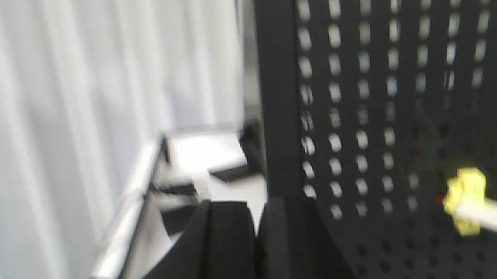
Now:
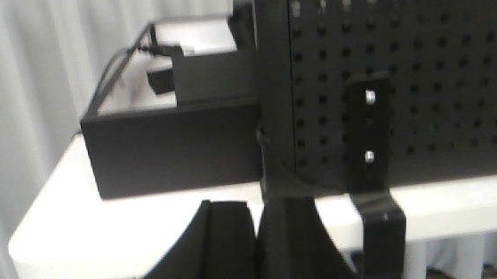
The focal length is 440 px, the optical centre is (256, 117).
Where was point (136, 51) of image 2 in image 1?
[150, 194]
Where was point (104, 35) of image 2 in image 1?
[116, 120]
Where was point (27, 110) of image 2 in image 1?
[39, 197]
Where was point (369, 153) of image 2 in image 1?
out of view
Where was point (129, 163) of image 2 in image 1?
out of view
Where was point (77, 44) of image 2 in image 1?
[90, 132]
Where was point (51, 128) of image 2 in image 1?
[63, 211]
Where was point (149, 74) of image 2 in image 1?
[163, 214]
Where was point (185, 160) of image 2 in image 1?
out of view
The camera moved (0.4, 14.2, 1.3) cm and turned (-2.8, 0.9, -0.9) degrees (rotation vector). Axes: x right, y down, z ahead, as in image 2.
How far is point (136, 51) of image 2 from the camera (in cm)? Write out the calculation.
Same point in image 1: (150, 194)
Lens distortion: small
Without the rotation = (150, 194) rotated by (2.8, -0.9, 0.9) degrees = (142, 171)
Parallax in y = 171 − 51 = 120 px
Pixels from centre = 171 − 117 = 54 px
Depth = (focal length × move down − pixels from centre × move ahead) / parallax = (440 × 14.2 − 54 × 1.3) / 120 = (6248 − 70.2) / 120 = 6177.8 / 120 = 51.5 cm
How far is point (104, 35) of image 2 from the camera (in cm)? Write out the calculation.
Same point in image 1: (116, 120)
Lens distortion: small
Without the rotation = (116, 120) rotated by (2.8, -0.9, 0.9) degrees = (108, 96)
Parallax in y = 96 − 35 = 61 px
Pixels from centre = 96 − 117 = -21 px
Depth = (focal length × move down − pixels from centre × move ahead) / parallax = (440 × 14.2 − (-21) × 1.3) / 61 = (6248 − (-27.3)) / 61 = 6275.3 / 61 = 102.9 cm
